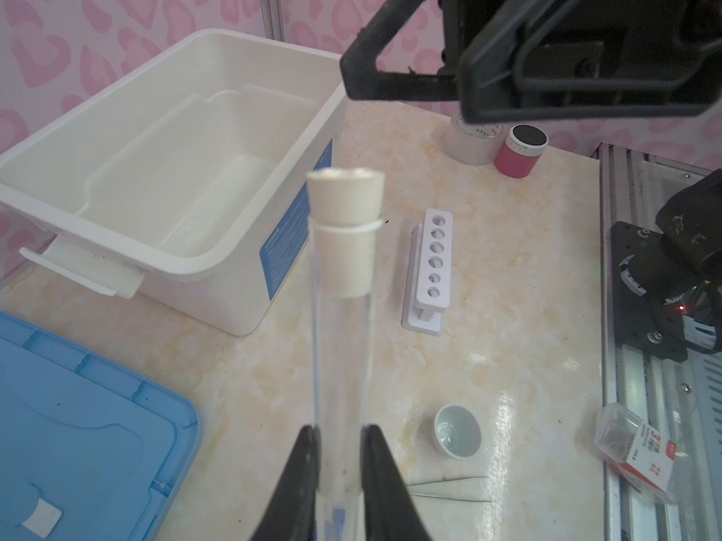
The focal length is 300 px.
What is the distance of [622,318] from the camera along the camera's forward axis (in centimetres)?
40.2

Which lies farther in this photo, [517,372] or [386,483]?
[517,372]

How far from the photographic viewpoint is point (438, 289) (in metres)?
0.352

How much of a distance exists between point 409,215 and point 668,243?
299 mm

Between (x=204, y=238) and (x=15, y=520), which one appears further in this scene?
(x=204, y=238)

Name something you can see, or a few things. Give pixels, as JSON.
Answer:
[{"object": "white-capped tube", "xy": [341, 337]}]

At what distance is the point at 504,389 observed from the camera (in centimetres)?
35.0

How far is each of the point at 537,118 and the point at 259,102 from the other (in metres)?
0.446

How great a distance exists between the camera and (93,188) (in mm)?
302

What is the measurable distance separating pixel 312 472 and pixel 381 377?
278mm

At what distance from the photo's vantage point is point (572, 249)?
471 millimetres

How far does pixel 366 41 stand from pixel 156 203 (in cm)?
38.1

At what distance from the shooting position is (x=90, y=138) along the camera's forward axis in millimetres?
290

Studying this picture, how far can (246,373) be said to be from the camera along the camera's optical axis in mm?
329

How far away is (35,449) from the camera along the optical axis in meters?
0.264

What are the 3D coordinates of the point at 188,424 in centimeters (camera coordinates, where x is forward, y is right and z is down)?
(28.9, -17.4, 14.4)

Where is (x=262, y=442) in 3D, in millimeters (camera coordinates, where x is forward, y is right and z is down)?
(296, -100, 161)

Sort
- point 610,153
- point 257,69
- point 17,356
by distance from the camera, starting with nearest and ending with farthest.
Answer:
point 17,356 < point 257,69 < point 610,153
